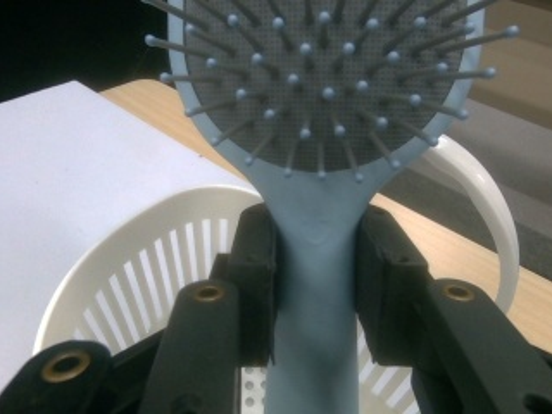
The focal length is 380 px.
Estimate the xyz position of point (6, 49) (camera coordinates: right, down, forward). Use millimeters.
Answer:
(-676, -395, 934)

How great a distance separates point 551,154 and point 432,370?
220.9 cm

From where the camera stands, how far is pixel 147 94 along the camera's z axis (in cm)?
46.4

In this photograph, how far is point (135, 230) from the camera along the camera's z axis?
0.497ft

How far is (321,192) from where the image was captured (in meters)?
0.09

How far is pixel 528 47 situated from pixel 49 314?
150.6cm

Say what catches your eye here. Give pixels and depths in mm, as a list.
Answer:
- light blue hairbrush (319, 130): 82 mm
- white slotted basket (133, 266): 159 mm

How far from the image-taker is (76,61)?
112.9 centimetres

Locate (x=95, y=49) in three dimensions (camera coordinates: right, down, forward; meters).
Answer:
(-0.563, -0.493, 1.167)

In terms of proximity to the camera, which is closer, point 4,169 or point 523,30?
point 4,169

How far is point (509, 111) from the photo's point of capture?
132.6cm

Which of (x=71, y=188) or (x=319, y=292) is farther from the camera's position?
(x=71, y=188)

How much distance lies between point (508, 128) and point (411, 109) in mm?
2292

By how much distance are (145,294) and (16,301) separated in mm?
112

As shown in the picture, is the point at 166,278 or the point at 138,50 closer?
the point at 166,278

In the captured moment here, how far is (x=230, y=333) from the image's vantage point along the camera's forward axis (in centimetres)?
6.1

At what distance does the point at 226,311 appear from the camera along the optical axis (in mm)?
66

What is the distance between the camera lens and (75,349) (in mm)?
61
